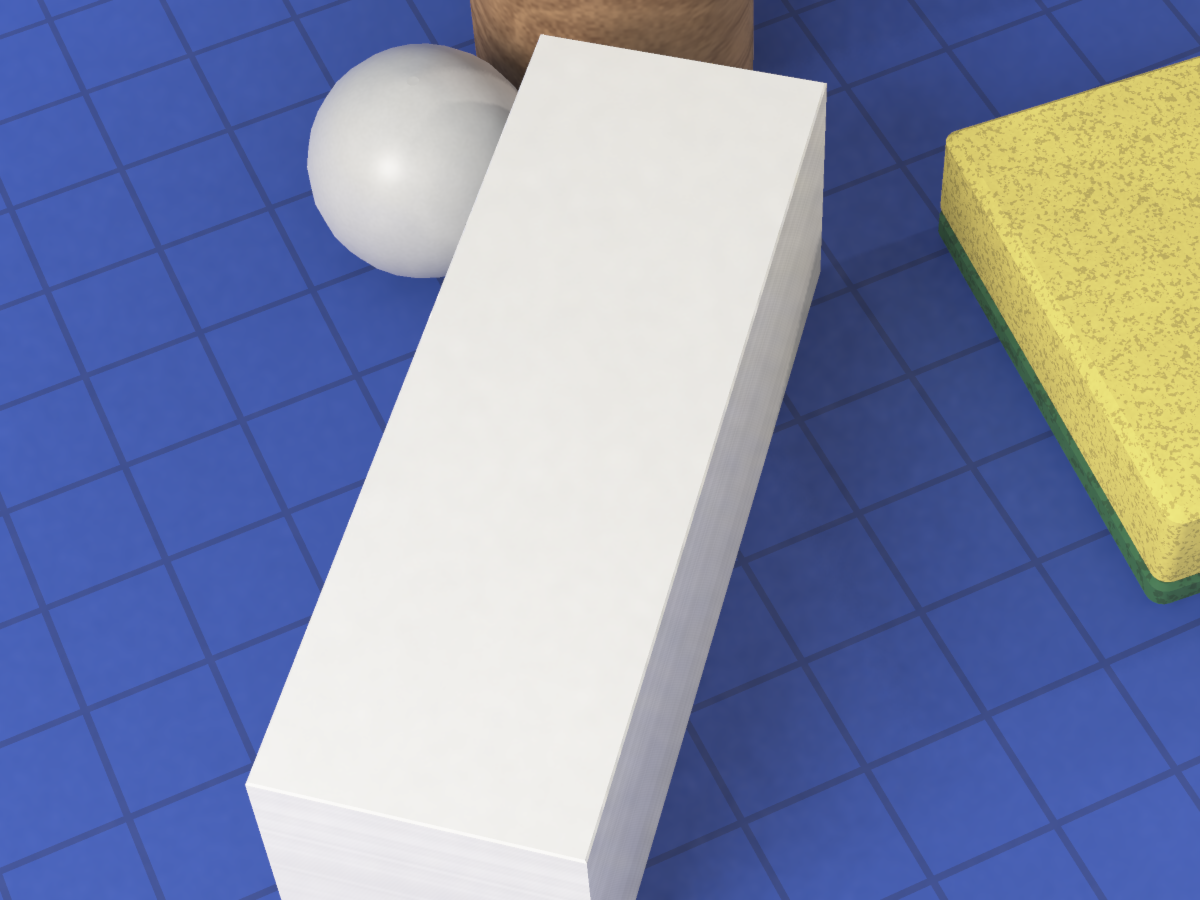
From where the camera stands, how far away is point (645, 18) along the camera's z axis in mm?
492

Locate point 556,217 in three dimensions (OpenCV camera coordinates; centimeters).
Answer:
(-0.7, -3.9, 45.0)

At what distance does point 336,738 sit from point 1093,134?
185 millimetres

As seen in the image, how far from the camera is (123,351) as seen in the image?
50.3 centimetres

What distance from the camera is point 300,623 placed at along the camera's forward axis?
46.7 centimetres

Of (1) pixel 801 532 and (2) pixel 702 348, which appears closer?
(2) pixel 702 348

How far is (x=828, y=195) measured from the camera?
0.518 m

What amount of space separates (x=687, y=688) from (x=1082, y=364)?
0.087 m

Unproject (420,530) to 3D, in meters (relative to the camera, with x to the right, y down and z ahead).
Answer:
(-0.027, 0.012, 0.415)

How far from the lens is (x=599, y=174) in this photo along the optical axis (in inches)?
17.90

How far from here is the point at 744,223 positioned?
0.447 metres

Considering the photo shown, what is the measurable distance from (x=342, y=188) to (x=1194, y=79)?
0.511 feet

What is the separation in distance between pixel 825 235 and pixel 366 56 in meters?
0.102

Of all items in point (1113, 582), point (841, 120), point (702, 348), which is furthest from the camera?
point (841, 120)

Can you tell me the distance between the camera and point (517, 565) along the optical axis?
0.410 meters

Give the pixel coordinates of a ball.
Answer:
(407, 154)

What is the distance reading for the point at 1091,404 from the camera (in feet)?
1.504

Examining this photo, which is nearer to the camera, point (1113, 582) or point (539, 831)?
point (539, 831)
